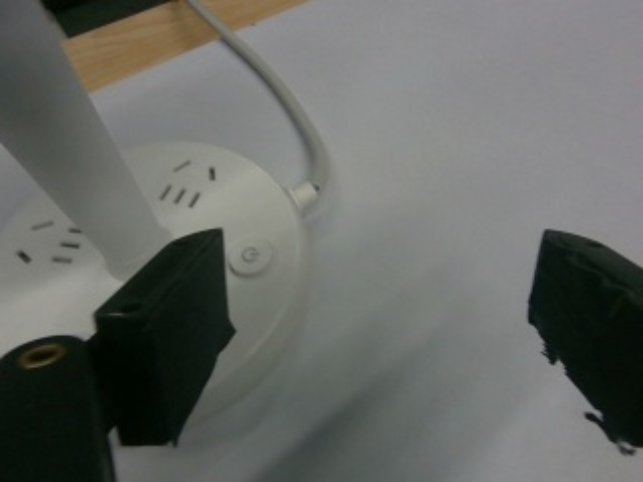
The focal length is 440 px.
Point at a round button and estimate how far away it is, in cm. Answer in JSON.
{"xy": [250, 258], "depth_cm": 15.7}
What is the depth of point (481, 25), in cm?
28.9
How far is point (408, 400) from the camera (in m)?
0.159
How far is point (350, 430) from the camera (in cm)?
15.3
